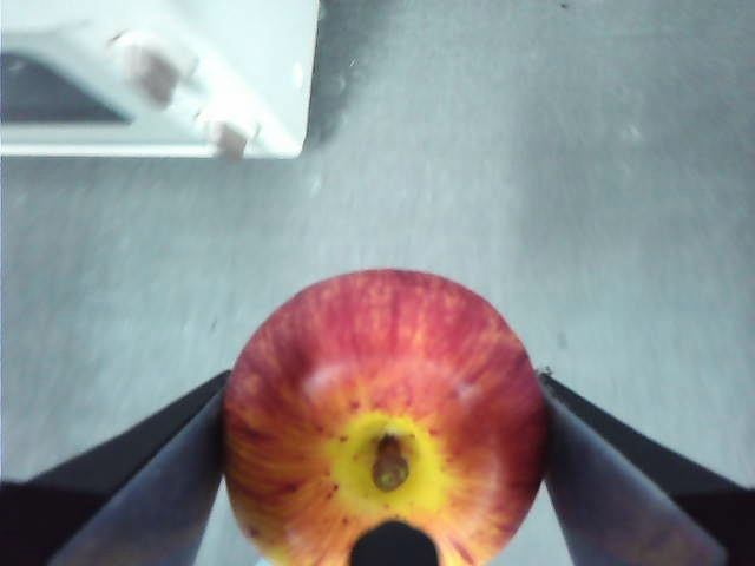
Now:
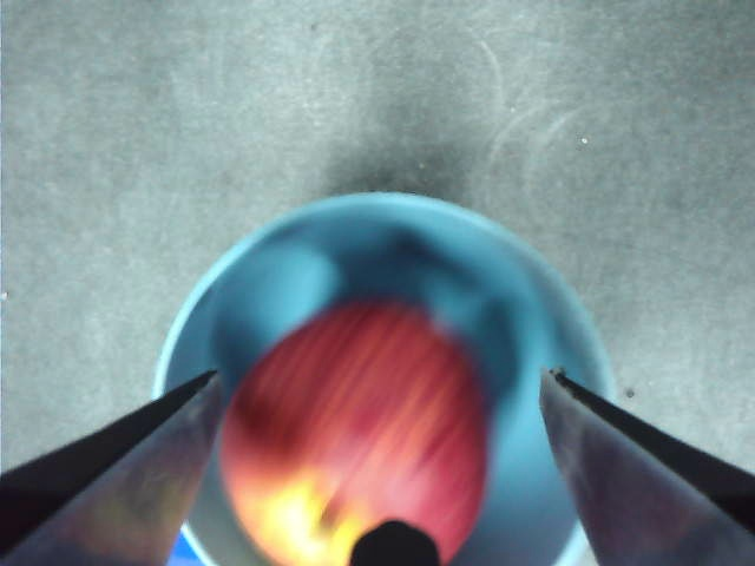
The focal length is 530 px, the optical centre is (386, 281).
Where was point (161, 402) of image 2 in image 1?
on the gripper
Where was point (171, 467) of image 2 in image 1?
on the gripper
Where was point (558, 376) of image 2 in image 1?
on the gripper
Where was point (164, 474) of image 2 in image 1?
on the gripper
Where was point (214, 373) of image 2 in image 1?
on the gripper
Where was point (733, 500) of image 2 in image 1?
on the gripper
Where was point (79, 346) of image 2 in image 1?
out of view
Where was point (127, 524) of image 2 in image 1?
on the gripper
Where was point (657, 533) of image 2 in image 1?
on the gripper
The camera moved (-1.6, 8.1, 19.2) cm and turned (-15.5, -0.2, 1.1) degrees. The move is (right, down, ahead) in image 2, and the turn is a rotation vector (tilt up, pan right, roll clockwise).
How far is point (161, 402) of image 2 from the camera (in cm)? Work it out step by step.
Match in image 1: it moves with the camera, so can't triangulate
Depth by eye ≈ 10.7 cm
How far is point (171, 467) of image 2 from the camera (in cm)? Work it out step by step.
Match in image 1: it moves with the camera, so can't triangulate
Depth by eye ≈ 10.3 cm
